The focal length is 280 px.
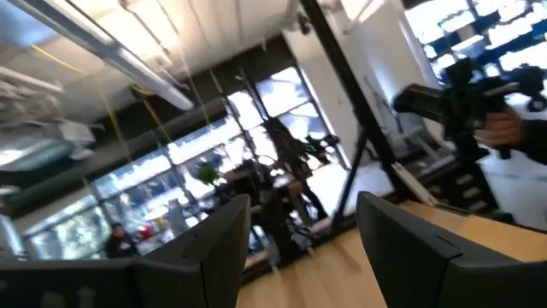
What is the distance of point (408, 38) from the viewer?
3.866m

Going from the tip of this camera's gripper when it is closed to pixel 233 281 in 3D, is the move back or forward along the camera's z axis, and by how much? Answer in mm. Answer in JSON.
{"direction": "back", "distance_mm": 28}

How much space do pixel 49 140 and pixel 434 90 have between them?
4.368m

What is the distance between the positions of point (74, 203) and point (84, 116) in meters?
1.240

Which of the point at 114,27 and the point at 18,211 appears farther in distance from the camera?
the point at 18,211

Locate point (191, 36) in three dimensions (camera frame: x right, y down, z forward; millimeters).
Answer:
(-1071, -1515, 3461)

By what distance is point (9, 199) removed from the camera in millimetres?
3878

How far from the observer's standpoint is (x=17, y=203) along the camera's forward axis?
3.888 meters

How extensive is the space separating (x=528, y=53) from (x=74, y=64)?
16.671 ft

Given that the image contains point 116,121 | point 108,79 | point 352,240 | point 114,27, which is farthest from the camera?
point 116,121

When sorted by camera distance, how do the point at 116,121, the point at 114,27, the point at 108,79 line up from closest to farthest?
the point at 114,27 → the point at 108,79 → the point at 116,121

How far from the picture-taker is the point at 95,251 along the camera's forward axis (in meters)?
3.863

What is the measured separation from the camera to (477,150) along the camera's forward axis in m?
0.803

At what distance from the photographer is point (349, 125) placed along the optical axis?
14.210 feet

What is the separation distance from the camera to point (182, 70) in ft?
13.060

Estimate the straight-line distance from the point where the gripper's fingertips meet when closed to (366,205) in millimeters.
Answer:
25

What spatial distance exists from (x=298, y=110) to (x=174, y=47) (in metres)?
1.963

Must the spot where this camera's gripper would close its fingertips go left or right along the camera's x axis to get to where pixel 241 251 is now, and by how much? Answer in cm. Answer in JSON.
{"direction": "left", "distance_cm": 2.1}

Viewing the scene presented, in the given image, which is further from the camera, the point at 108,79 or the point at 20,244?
the point at 20,244

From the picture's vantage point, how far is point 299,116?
434.2 cm

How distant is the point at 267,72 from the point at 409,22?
2.121 m

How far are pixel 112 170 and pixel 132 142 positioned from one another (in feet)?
1.622

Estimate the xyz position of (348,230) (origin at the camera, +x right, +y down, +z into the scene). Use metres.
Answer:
(0.200, 0.204, 0.769)

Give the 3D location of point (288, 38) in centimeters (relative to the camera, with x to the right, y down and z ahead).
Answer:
(19.4, -188.0, 439.9)

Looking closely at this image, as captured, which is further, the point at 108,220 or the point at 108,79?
the point at 108,220

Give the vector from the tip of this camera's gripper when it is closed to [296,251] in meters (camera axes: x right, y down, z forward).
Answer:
(0.044, 0.240, 0.646)

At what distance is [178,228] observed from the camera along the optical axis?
3747mm
